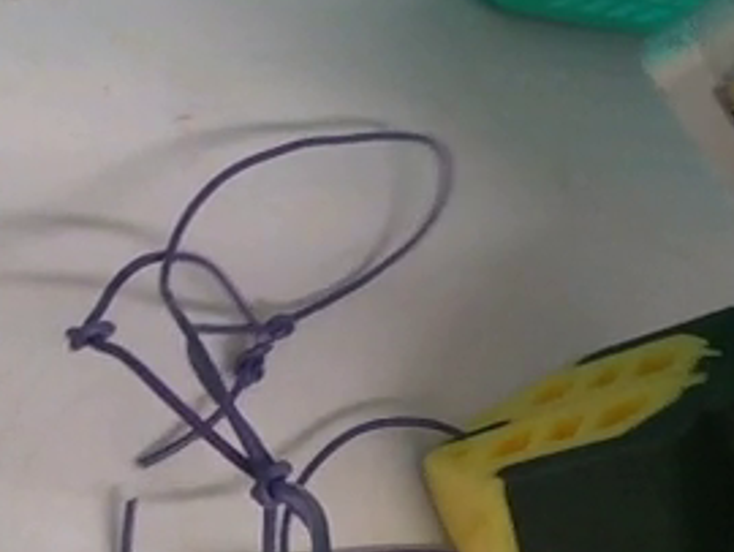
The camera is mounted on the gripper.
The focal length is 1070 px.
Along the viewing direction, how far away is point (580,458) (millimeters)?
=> 181
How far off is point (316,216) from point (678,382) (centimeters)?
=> 8.5
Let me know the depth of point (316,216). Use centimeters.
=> 23.7
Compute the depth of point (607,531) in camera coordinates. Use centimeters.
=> 18.3
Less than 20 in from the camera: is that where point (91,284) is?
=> yes
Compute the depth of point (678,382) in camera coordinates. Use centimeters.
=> 19.2
